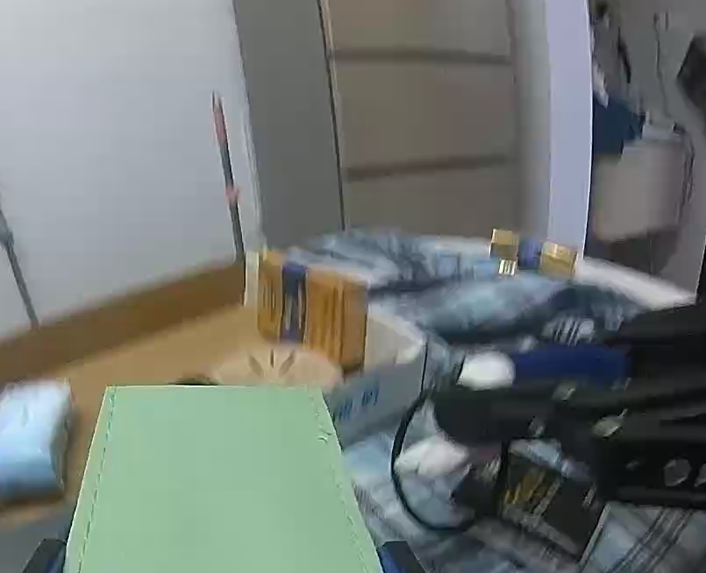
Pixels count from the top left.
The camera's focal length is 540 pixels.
Input: Can you tell if pixel <506, 89> is more than 58 cm away from the camera? Return a boolean.
Output: true
Input: How much is the distance from pixel <506, 89> to pixel <19, 305>? Answer in a sentence.
Output: It comes to 137 cm.
Input: From where this photo was taken, how far away is pixel <160, 58>? Answer in a sentence.
Output: Pixel <160, 58> sits about 128 cm away.
